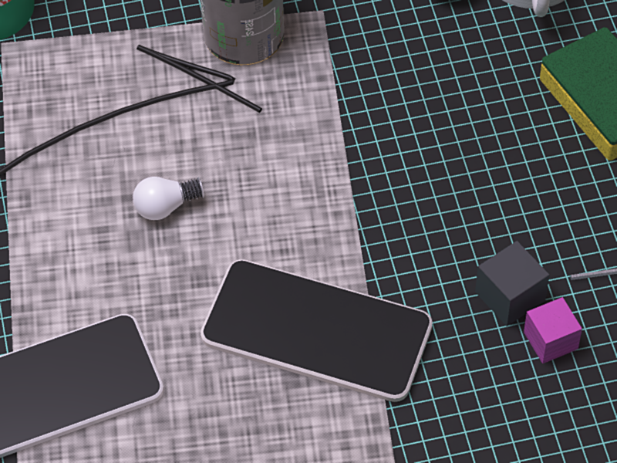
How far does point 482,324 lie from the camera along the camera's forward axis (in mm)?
1440

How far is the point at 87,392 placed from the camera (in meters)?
1.40

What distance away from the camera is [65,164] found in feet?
5.00

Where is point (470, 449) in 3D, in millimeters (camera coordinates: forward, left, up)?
(1384, -115, -156)

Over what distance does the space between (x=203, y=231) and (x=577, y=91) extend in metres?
0.31

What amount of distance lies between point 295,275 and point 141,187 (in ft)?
0.44

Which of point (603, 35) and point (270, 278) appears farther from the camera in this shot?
point (603, 35)

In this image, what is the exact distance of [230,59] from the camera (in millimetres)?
1568

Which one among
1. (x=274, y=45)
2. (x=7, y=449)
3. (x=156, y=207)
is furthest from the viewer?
(x=274, y=45)

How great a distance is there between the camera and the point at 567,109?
60.74 inches

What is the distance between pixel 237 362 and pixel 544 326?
226 millimetres

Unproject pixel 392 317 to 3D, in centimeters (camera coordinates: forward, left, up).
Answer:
(143.3, -6.2, -6.4)

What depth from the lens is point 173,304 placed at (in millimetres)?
1452

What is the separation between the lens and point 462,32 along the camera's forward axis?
159.4 centimetres

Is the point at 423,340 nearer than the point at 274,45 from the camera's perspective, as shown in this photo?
Yes

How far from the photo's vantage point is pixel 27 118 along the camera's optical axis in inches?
61.03

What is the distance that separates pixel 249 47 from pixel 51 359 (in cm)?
31.0

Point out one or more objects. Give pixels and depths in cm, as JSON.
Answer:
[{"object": "phone", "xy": [317, 329], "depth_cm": 142.9}]
